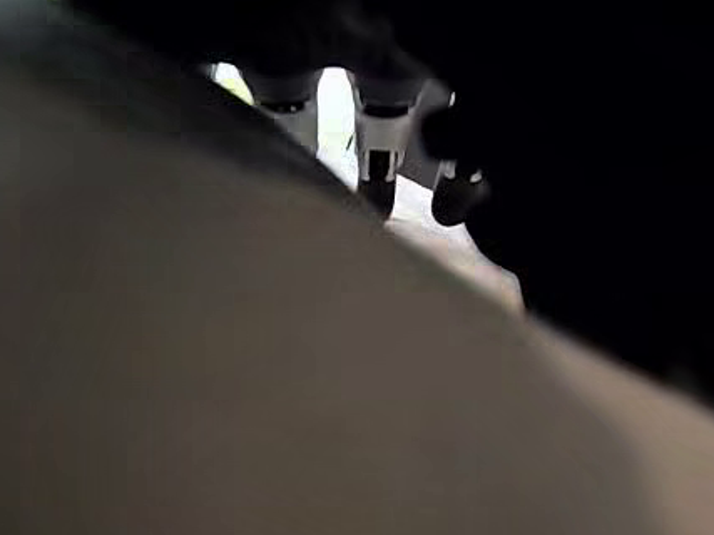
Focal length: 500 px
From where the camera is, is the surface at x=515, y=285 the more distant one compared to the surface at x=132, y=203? Yes
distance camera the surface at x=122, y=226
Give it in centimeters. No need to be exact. 4
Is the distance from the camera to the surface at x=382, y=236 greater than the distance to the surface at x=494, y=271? No
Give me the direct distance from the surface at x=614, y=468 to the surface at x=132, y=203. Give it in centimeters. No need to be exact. 5
